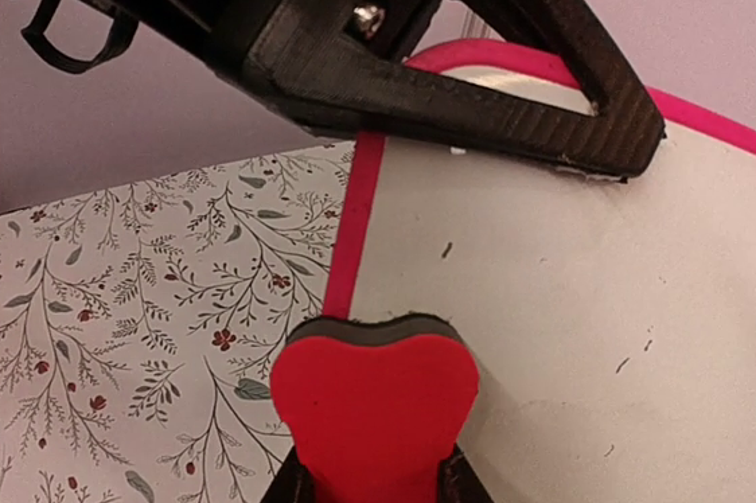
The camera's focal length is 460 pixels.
Q1. Find: distance between gripper tips and the floral cloth at (115,322). Give it in m.
A1. 0.292 metres.

